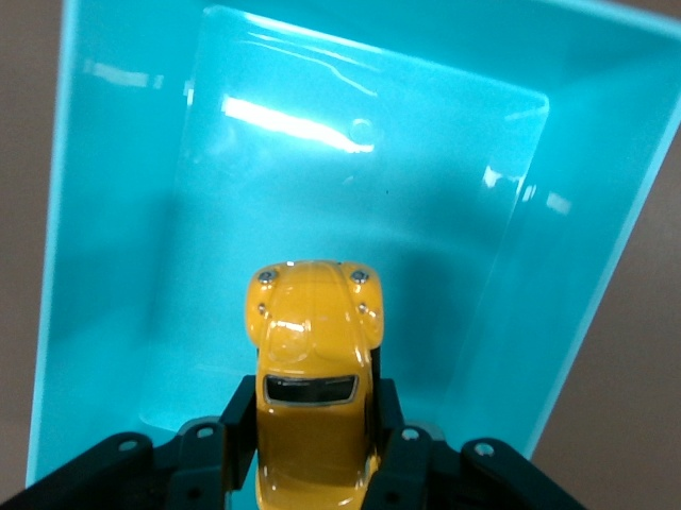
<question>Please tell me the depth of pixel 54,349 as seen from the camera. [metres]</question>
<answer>~0.201 m</answer>
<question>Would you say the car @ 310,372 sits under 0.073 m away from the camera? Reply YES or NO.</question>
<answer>NO</answer>
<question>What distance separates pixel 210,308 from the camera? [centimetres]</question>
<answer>~29.1 cm</answer>
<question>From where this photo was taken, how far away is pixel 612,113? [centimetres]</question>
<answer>~19.6 cm</answer>
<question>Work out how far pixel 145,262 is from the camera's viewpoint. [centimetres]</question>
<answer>~25.9 cm</answer>
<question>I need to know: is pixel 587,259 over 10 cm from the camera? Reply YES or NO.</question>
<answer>YES</answer>
